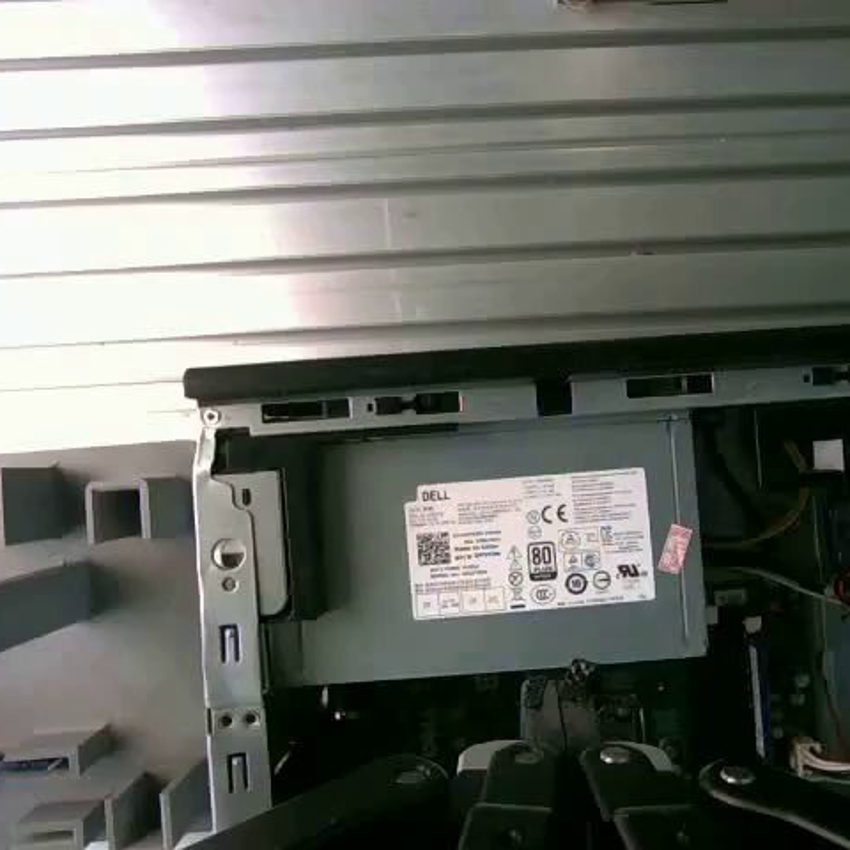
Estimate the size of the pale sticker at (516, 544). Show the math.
True size ≈ 7.7 cm
Edges: (409, 553), (649, 534)
Apparent size = √((649 - 409)² + (553 - 534)²) = 241 px
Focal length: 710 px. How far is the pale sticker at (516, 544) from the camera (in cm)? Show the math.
Distance = focal length · true size / apparent size = 710 · 7.7 / 241 = 22.7 cm
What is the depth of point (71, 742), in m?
0.348
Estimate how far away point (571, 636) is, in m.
0.224
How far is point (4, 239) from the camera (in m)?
0.380
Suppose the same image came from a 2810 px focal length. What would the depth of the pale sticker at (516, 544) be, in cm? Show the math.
Distance = focal length · true size / apparent size = 2810 · 7.7 / 241 = 89.8 cm
